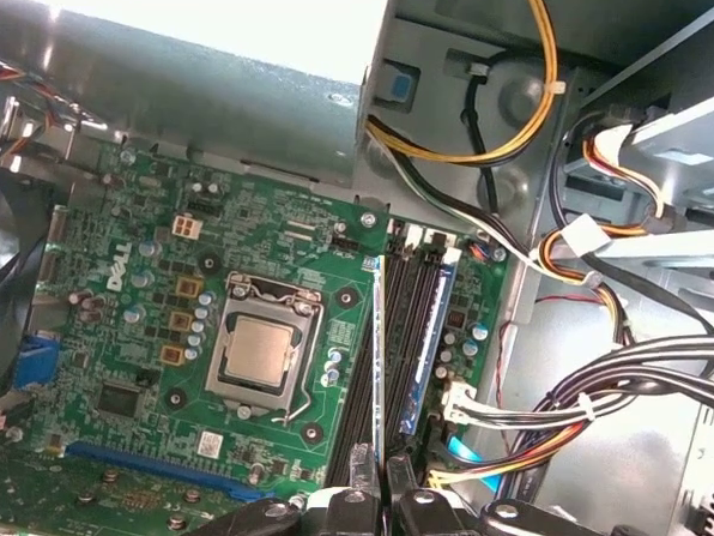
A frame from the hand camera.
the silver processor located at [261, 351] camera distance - 0.249 metres
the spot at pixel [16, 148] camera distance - 0.205 metres
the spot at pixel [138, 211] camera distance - 0.252 metres
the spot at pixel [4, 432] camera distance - 0.240 metres
